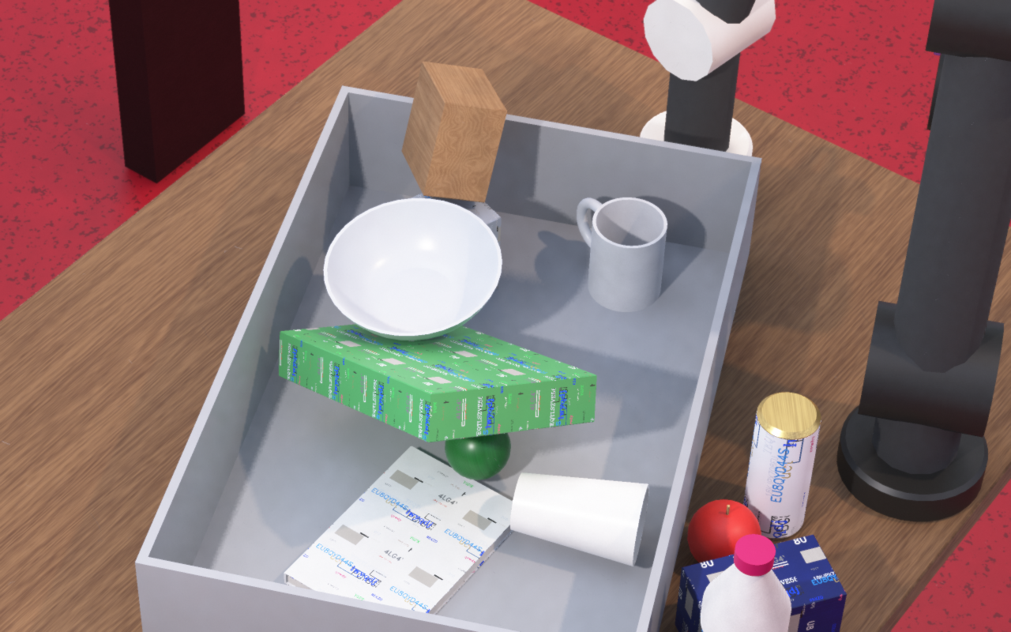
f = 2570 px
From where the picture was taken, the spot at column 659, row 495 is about 2.22 meters away.
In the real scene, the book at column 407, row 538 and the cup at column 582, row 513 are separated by 0.15 meters, point to point.
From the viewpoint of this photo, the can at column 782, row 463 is 2.12 meters away.
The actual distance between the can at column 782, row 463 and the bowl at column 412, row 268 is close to 0.39 meters.
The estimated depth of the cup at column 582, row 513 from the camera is 2.12 meters.
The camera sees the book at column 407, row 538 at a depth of 2.16 meters.
